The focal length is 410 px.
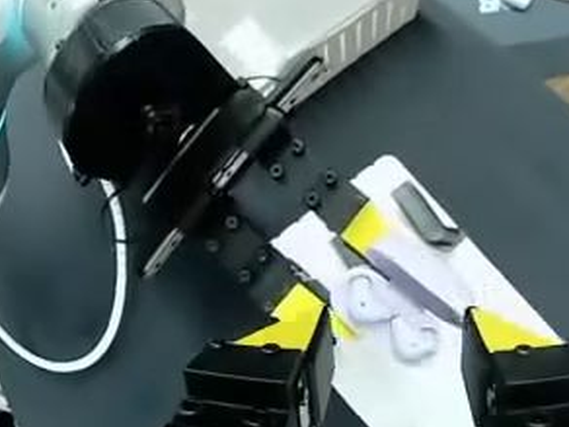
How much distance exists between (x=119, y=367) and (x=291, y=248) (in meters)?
0.209

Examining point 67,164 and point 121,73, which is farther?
point 67,164

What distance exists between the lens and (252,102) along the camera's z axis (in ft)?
0.577

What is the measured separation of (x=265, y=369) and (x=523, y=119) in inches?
14.11

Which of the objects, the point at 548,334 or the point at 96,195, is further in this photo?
the point at 96,195

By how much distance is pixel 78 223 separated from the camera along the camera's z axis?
0.417m

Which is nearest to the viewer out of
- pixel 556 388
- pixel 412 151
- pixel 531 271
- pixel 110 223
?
pixel 556 388

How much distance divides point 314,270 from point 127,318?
0.625ft

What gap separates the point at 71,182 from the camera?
0.437 metres

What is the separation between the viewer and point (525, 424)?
62mm

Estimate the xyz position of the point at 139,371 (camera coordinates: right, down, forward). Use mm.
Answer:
(-143, 148, 352)

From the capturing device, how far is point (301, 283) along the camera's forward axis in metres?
0.171

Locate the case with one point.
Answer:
(394, 312)

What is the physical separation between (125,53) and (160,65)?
0.70 inches

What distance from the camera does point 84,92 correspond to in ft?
0.400

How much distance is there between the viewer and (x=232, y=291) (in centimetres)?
35.3

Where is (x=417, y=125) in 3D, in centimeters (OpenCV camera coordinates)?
(12.2, -8.1, 35.8)

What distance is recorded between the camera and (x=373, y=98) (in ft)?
1.240
